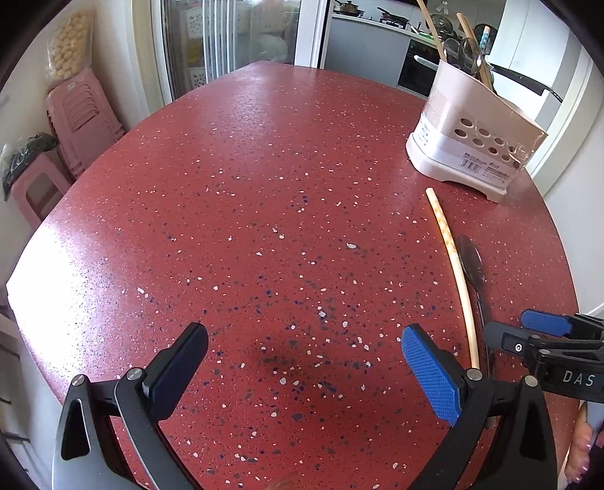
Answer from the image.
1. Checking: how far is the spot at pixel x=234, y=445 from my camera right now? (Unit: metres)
0.092 metres, roughly.
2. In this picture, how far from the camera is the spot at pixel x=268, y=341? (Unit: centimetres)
Roughly 12.7 centimetres from the viewpoint.
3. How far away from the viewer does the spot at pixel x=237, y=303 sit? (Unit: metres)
Its depth is about 0.137 metres.
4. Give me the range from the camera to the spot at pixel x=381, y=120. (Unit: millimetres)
Roughly 292 millimetres from the viewpoint.
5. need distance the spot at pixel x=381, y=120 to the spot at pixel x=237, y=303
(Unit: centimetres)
About 32.0 centimetres apart.
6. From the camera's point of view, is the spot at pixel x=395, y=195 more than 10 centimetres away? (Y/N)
Y
